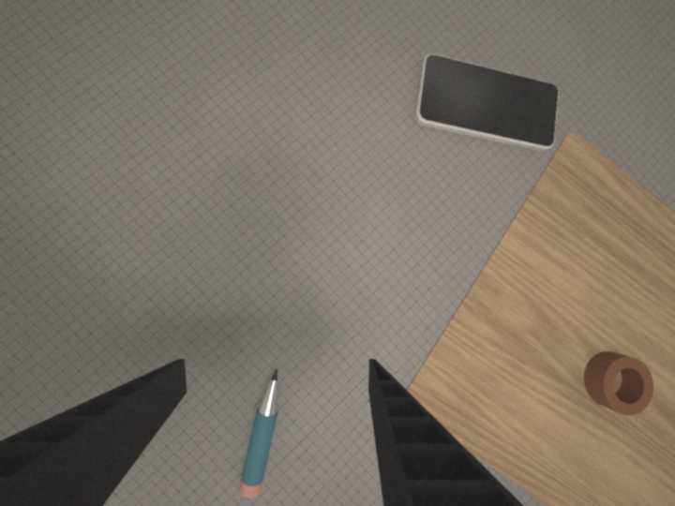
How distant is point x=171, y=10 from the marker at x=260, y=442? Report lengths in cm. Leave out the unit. 37.2
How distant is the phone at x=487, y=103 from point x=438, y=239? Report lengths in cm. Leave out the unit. 14.0
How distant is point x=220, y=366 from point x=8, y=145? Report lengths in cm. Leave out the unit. 24.6
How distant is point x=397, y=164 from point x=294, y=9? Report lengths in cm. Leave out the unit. 17.2
